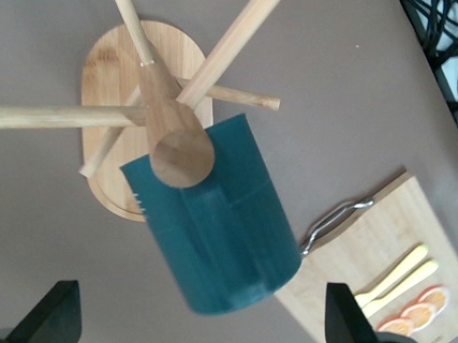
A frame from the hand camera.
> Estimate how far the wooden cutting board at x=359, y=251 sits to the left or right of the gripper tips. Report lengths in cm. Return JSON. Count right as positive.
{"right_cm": 18.6}
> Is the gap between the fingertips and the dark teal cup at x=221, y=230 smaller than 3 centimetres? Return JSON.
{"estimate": false}
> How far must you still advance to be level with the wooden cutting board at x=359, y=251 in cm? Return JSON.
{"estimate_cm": 38.5}
